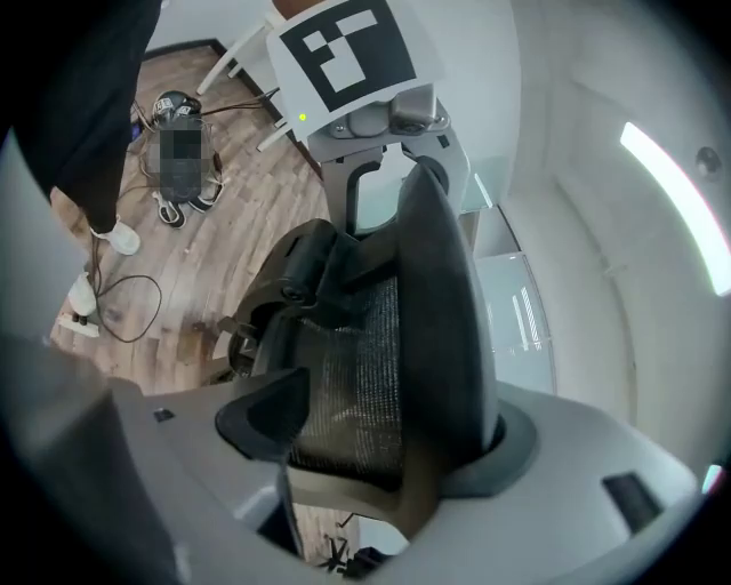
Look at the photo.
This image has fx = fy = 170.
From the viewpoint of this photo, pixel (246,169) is 100 cm away.
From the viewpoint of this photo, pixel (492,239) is 212 cm away.
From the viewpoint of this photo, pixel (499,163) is 158 cm away.
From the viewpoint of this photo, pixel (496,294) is 177 cm away.
